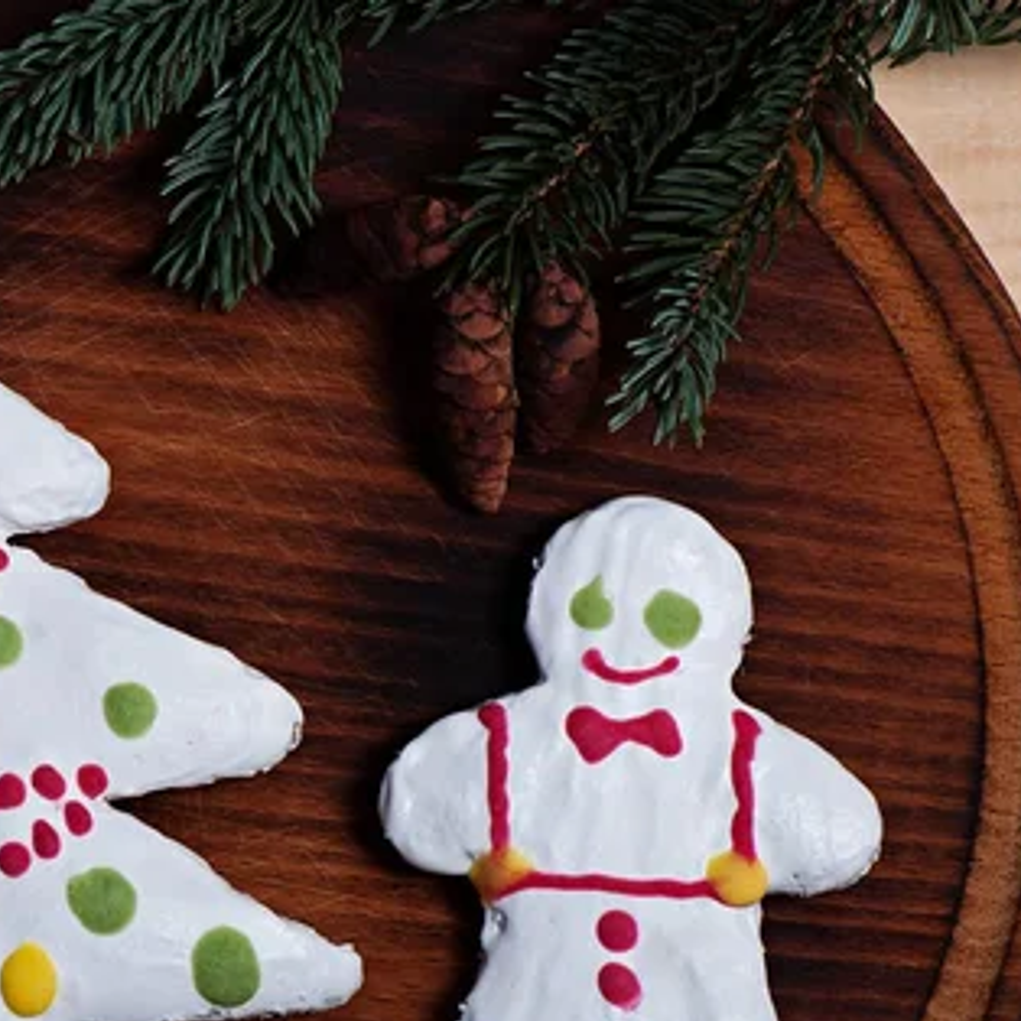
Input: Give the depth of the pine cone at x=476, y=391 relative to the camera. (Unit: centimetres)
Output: 47.2 centimeters
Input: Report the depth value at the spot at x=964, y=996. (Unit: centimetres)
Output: 49.0 centimeters
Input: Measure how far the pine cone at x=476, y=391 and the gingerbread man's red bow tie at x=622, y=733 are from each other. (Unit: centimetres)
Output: 5.6 centimeters
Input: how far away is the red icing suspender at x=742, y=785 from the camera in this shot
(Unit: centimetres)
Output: 47.5 centimeters
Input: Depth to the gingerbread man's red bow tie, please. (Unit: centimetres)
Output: 47.5 centimeters
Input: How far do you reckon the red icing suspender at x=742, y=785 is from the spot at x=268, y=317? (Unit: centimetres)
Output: 10.3 centimeters
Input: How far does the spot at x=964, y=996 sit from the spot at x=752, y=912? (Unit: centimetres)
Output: 4.1 centimeters
